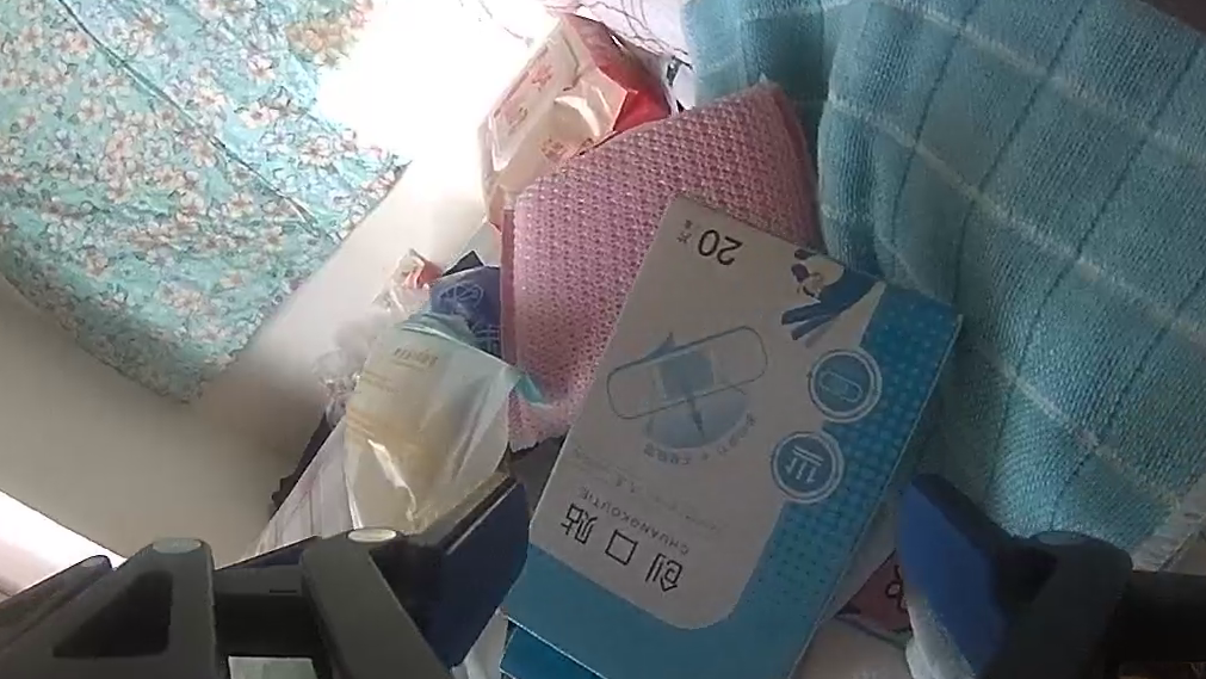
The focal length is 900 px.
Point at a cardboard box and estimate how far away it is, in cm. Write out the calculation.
Position in the image: (735, 448)
Edge pixels: (571, 430), (852, 552)
Span in pixels = √((852 − 571)² + (552 − 430)²) = 306 px
Physical span ≈ 7.2 cm
Distance = focal length × physical span / span in pixels = 900 × 7.2 / 306 = 21.2 cm
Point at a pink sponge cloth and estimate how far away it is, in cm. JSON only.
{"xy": [582, 226], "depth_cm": 27.7}
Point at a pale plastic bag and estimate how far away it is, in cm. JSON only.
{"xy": [424, 442], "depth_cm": 26.3}
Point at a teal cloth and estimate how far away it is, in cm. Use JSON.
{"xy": [105, 107], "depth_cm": 166.7}
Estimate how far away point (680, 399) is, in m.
0.20
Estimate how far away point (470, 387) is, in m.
0.27
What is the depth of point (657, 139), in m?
0.27
